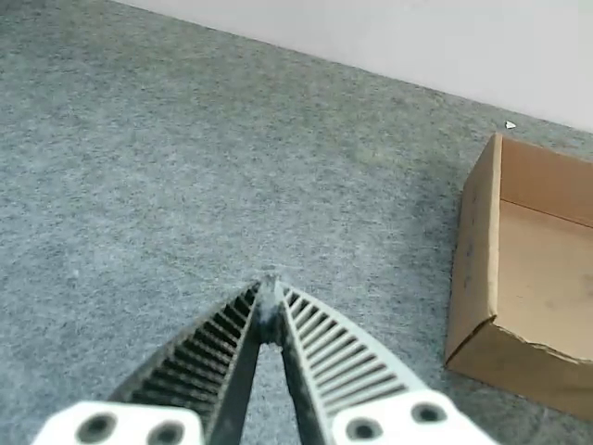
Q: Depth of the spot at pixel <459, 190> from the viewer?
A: 32.2 centimeters.
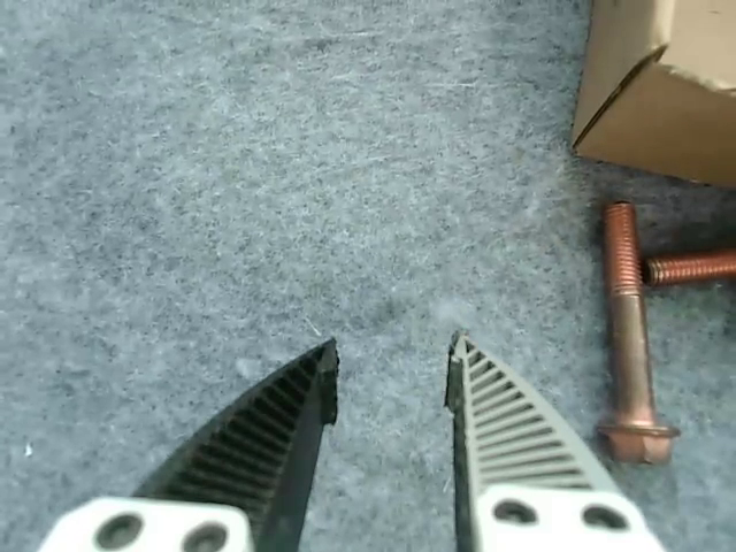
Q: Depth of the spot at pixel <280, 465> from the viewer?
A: 9.0 centimeters.
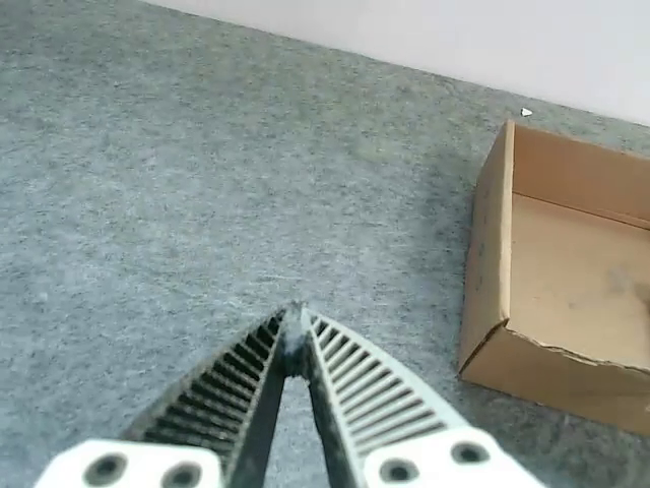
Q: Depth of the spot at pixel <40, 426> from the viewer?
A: 18.4 centimeters.
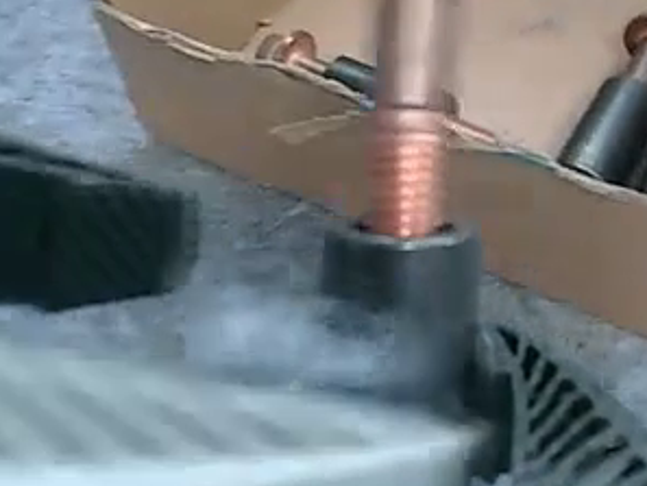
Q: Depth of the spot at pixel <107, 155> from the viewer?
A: 27.5 centimeters.
